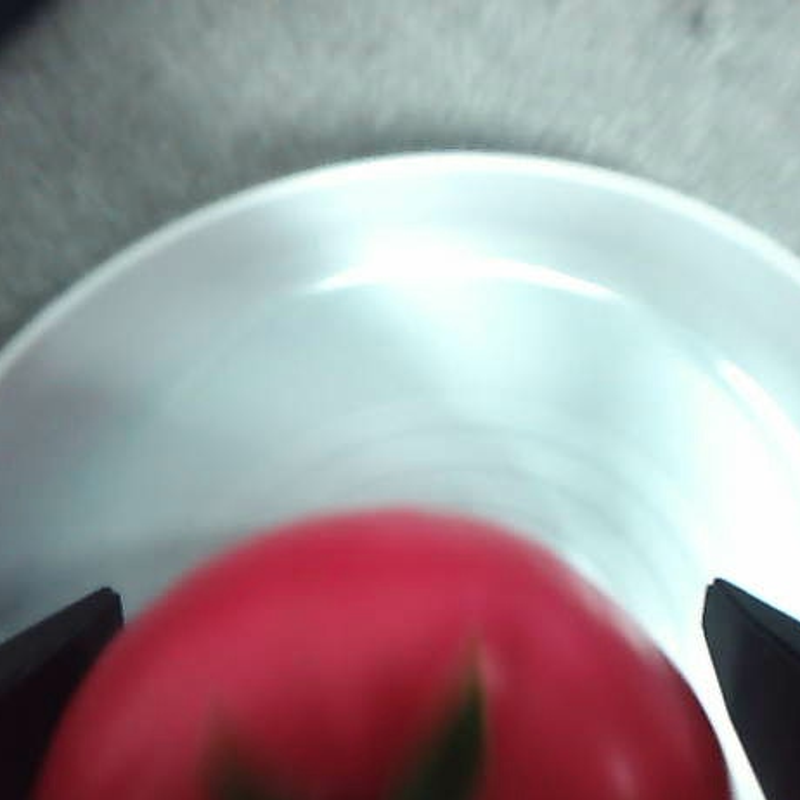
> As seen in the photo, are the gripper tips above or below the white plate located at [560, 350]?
Below.
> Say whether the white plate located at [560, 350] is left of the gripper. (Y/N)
N.
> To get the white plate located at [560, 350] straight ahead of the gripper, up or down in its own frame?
Up.
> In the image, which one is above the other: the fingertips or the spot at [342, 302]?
The spot at [342, 302].
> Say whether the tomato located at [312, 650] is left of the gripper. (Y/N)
Y.
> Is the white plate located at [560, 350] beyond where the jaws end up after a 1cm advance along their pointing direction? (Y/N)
Y.
